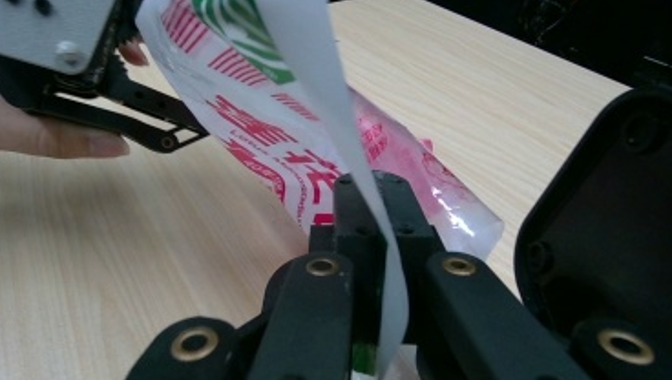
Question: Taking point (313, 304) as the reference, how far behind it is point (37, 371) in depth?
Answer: Around 12.8 cm, I think.

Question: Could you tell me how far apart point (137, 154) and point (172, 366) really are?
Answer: Looks like 29.2 cm.

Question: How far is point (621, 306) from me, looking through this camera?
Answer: It's about 9.6 cm away.

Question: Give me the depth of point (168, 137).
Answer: Roughly 18.7 cm.

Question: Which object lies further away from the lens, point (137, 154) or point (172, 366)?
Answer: Point (137, 154) is the farther one.

